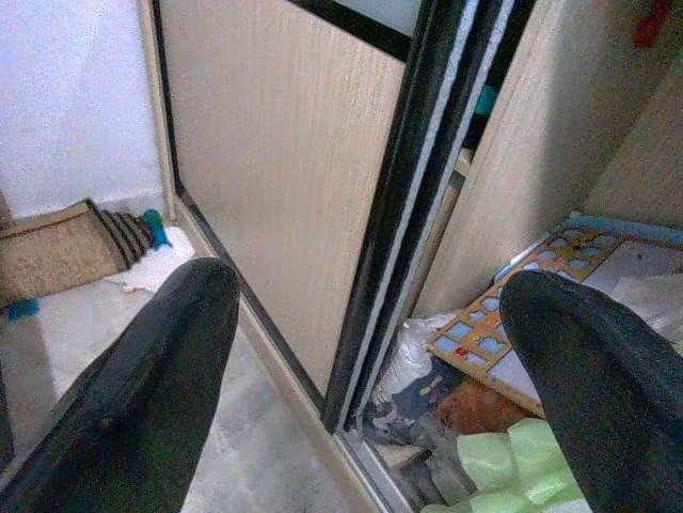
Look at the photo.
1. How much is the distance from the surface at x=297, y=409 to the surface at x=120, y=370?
approximately 85.7 centimeters
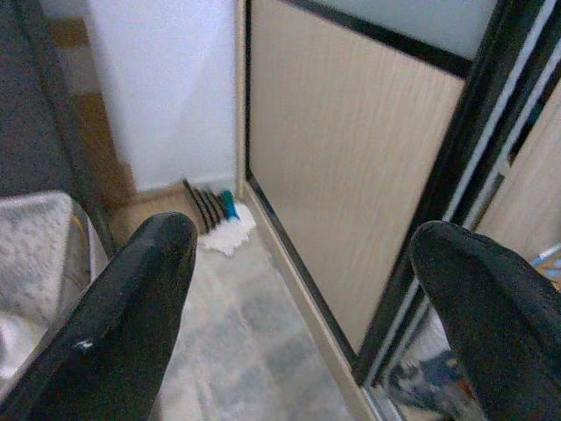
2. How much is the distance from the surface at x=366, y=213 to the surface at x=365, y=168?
approximately 8.0 centimeters
